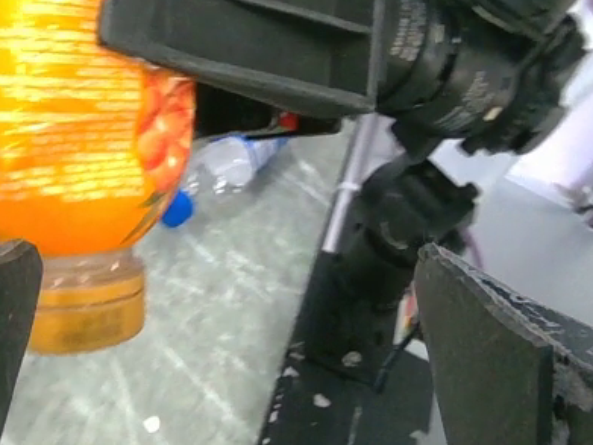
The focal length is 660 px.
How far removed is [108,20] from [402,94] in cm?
14.4

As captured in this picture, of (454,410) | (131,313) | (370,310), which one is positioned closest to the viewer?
(454,410)

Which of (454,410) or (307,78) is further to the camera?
(307,78)

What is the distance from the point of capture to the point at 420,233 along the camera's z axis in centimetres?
48.9

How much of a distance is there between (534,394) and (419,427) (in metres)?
0.462

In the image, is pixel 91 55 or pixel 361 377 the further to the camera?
pixel 361 377

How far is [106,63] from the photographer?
0.514 ft

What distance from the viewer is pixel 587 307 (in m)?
0.702

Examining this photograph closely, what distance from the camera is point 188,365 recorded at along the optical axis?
0.491m

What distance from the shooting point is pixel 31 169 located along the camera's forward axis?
0.506 ft

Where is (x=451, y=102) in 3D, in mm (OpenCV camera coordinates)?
(66, -52, 282)

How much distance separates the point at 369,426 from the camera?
51.1 centimetres

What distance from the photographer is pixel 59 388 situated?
44.2cm

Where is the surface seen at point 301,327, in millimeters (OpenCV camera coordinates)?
(3, 85, 546)

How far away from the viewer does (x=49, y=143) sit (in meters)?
0.154

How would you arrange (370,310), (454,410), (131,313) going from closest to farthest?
(454,410), (131,313), (370,310)

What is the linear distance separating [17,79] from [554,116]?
10.71 inches

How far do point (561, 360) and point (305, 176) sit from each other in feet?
1.927

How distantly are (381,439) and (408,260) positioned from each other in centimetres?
13.7

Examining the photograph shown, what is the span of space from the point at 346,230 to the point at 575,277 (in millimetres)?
273

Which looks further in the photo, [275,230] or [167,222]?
[275,230]

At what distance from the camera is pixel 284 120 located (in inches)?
9.03

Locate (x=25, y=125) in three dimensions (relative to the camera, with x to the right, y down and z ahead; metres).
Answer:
(-0.065, -0.023, 0.151)
